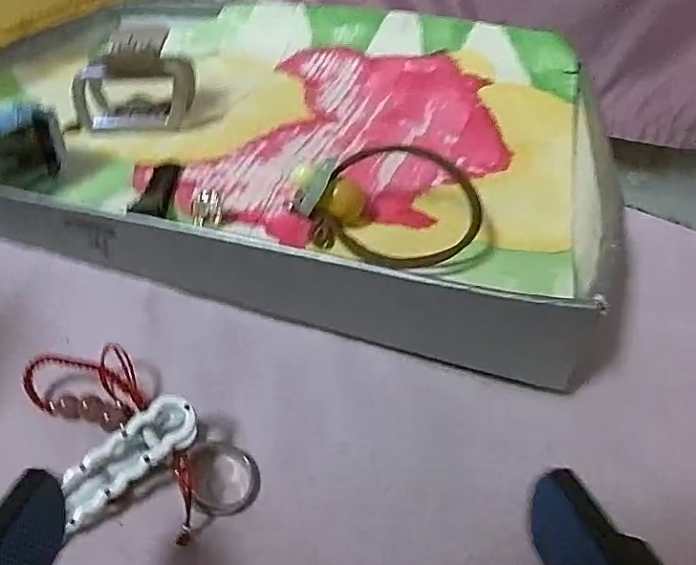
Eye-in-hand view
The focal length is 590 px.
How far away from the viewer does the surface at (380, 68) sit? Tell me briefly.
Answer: The range from the camera to the surface at (380, 68) is 0.340 meters.
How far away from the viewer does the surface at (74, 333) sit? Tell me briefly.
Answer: The range from the camera to the surface at (74, 333) is 0.182 meters.
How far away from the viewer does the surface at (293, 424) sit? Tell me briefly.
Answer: The range from the camera to the surface at (293, 424) is 0.161 meters.
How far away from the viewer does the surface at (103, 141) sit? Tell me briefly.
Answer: The range from the camera to the surface at (103, 141) is 0.274 meters.
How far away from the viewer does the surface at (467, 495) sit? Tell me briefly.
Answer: The range from the camera to the surface at (467, 495) is 0.147 meters.
